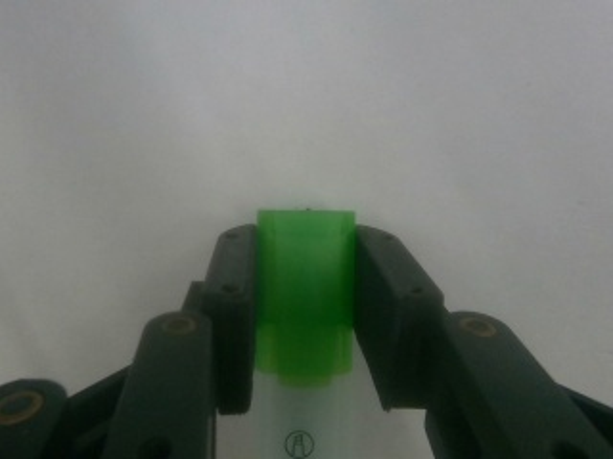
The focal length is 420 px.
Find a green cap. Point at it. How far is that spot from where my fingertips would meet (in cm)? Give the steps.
Where the fingertips would meet: pixel (300, 261), depth ≈ 11.2 cm
Green cap: pixel (305, 245), depth ≈ 9.1 cm
Forward = object depth - fingertip depth = 9.1 - 11.2 = -2.1 cm
Right of the fingertips ≈ -0.1 cm
Down from the fingertips ≈ -0.5 cm
Straight-line distance = sqrt(forward^2 + right^2 + down^2) = sqrt((-2.1)^2 + (-0.1)^2 + (-0.5)^2) = 2.2 cm
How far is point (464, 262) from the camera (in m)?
0.117
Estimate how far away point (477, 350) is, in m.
0.064
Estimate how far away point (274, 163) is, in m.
0.117
